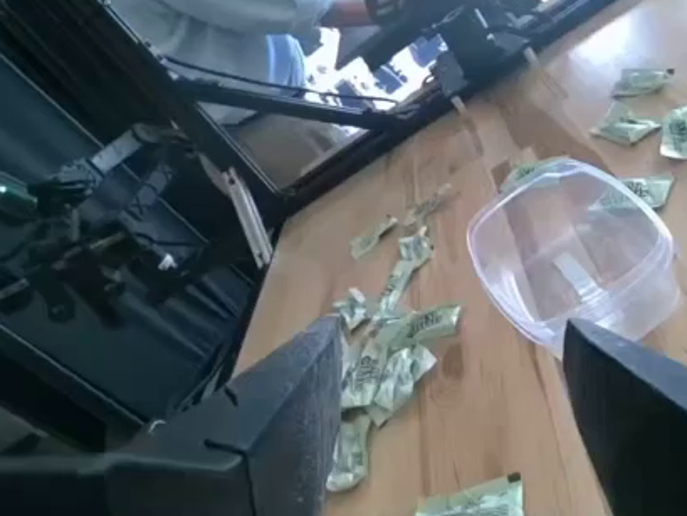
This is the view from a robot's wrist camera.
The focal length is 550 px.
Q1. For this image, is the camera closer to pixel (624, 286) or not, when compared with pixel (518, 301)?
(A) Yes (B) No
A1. A

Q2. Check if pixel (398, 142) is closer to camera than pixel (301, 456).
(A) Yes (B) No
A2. B

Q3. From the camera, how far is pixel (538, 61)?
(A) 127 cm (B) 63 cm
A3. B

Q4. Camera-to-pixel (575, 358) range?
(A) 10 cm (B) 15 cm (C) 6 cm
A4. A

